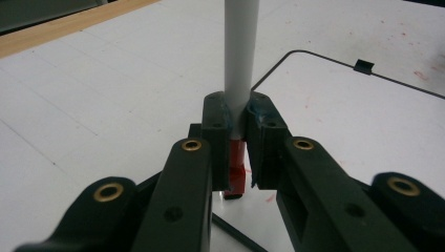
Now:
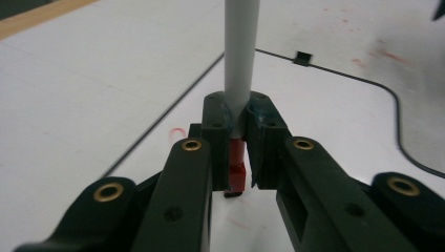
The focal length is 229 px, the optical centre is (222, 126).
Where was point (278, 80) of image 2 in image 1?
[340, 85]
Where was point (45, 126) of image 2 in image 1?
[128, 105]
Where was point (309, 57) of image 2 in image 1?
[371, 65]
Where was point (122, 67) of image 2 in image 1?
[190, 60]
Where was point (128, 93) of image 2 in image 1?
[198, 84]
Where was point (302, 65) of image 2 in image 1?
[364, 73]
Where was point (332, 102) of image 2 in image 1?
[396, 110]
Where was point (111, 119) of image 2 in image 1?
[185, 105]
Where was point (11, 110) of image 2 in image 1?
[98, 89]
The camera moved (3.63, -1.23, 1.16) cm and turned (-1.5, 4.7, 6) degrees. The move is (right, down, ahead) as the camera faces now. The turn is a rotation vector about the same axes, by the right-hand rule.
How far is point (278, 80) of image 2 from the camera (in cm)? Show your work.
In image 1: (340, 85)
Lens distortion: small
Without the rotation = (340, 85) rotated by (1.5, -4.7, -6) degrees = (313, 70)
Parallax in x = 313 - 278 = 35 px
Pixels from centre = 313 - 222 = 91 px
Depth = (focal length * move right - pixels from centre * move ahead) / parallax = (229 * 3.63 - 91 * 1.16) / 35 = (831.27 - 105.56) / 35 = 725.71 / 35 = 20.7 cm
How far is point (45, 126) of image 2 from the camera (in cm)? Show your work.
In image 1: (128, 105)
Lens distortion: small
Without the rotation = (128, 105) rotated by (1.5, -4.7, -6) degrees = (103, 109)
Parallax in x = 103 - 45 = 58 px
Pixels from centre = 103 - 222 = -119 px
Depth = (focal length * move right - pixels from centre * move ahead) / parallax = (229 * 3.63 - (-119) * 1.16) / 58 = (831.27 - (-138.04)) / 58 = 969.31 / 58 = 16.7 cm
